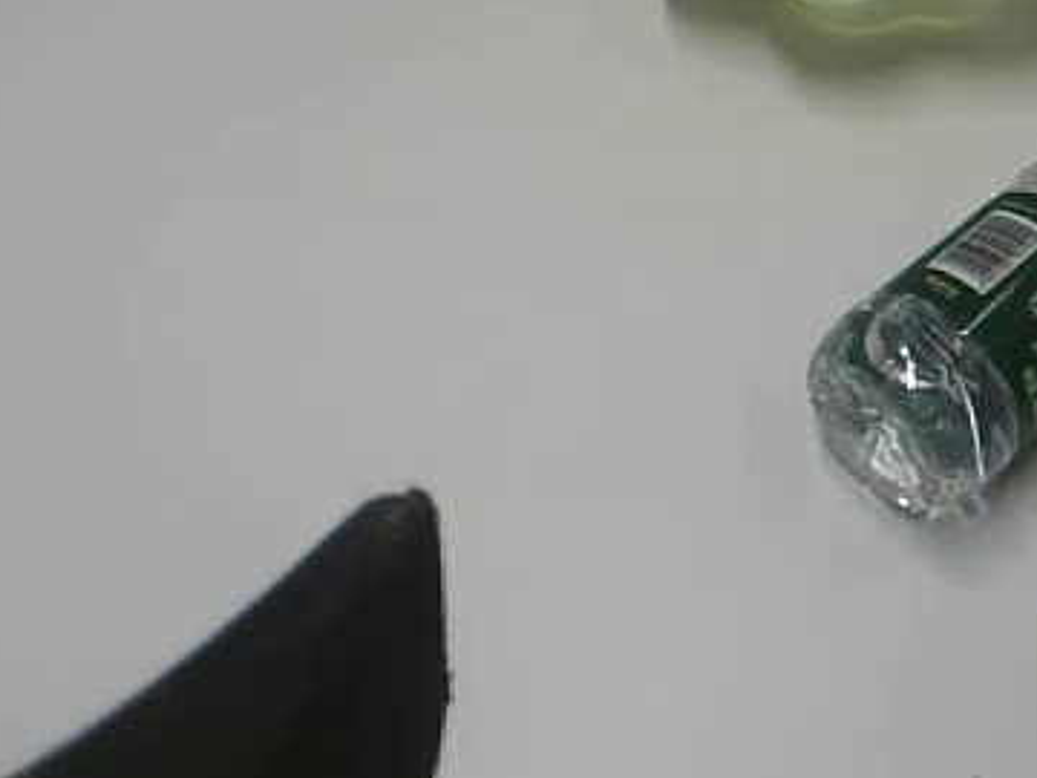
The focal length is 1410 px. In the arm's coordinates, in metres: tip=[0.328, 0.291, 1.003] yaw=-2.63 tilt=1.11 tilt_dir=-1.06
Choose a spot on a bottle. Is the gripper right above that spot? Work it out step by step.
Bottle: pixel (1032, 312)
Where the gripper would land: below the picture
Gap right in the picture ~ 0.080 m
Gap up in the picture ~ 0.180 m
Picture right, in the arm's axes = (cos(yaw), sin(yaw)) = (cos(-2.63), sin(-2.63)) = (-0.872, -0.490)
Picture up, in the arm's axes = (-sin(yaw), cos(yaw)) = (0.490, -0.872)
Move = gap right * picture right + gap up * picture up = 0.080 * (-0.872, -0.490) + 0.180 * (0.490, -0.872) = (0.018, -0.196) m
Target = tip + move = (0.328, 0.291) + (0.018, -0.196) = (0.346, 0.095) m
Length of the move = sqrt(0.018**2 + (-0.196)**2) = 0.197 m
Lined up (within 0.02 m)? 0.197 >= 0.02, so no
